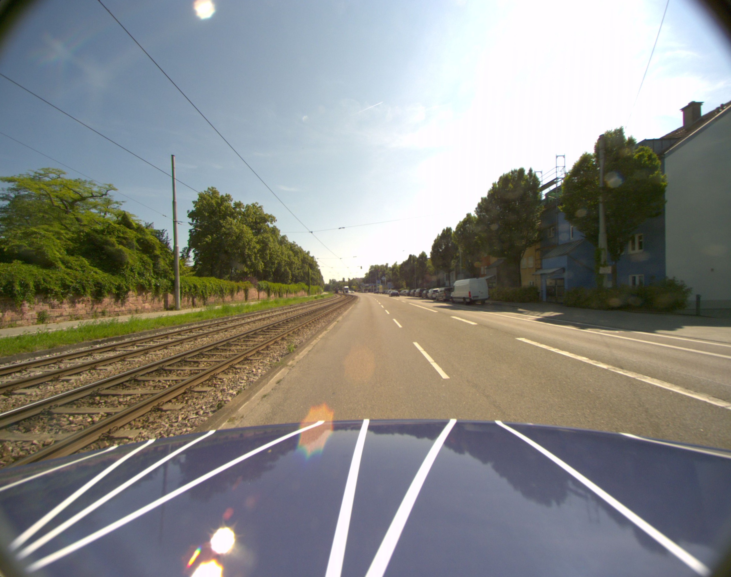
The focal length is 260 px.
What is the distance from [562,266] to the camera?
20.6m

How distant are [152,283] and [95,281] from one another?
3.73 m

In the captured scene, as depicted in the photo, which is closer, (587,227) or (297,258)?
(587,227)

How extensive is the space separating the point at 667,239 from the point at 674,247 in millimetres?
603

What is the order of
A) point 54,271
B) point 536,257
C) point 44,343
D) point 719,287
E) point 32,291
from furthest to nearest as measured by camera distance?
point 536,257 > point 719,287 > point 54,271 > point 32,291 > point 44,343

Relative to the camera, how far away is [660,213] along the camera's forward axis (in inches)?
559

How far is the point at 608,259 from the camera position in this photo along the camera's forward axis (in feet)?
62.9

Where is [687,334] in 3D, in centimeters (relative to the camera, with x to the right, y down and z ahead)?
(1106, 149, 886)

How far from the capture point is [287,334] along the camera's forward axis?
30.8 feet

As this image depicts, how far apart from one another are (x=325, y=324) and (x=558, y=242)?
2425 cm

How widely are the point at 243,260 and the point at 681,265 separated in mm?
40884

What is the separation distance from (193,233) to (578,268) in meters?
47.6

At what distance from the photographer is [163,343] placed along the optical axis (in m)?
9.22

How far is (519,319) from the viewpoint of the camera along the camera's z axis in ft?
43.6

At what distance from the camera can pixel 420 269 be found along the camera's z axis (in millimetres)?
65474

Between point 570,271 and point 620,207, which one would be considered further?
point 570,271

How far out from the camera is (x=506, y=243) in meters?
25.0

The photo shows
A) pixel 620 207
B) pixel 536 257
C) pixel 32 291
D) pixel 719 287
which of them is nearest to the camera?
pixel 32 291

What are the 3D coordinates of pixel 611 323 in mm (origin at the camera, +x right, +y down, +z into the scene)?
(11225, 1475, 11773)

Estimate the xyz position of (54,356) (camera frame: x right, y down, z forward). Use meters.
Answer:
(-8.29, 1.73, 6.81)

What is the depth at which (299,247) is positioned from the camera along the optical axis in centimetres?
7183

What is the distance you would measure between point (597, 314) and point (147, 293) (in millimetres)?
28047

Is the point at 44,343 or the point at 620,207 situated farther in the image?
the point at 620,207
